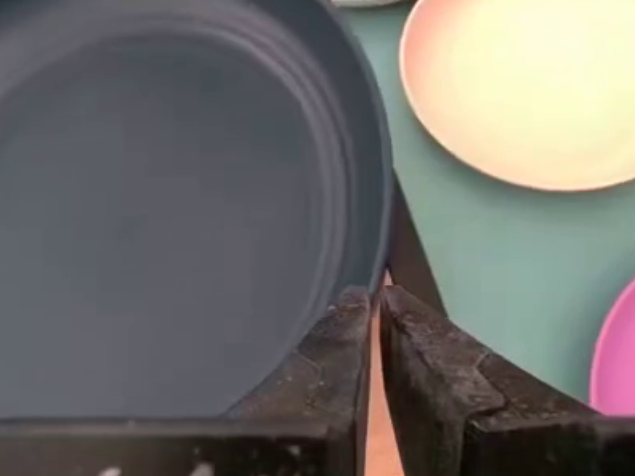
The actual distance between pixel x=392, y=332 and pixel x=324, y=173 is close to 8 centimeters.
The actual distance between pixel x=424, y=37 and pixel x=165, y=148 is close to 25 centimeters.
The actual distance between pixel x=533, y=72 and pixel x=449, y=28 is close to 7 centimeters.
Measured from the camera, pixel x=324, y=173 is 17 centimeters away.
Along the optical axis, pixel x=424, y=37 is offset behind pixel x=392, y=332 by 27 centimeters.
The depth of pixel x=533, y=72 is 35 centimeters.
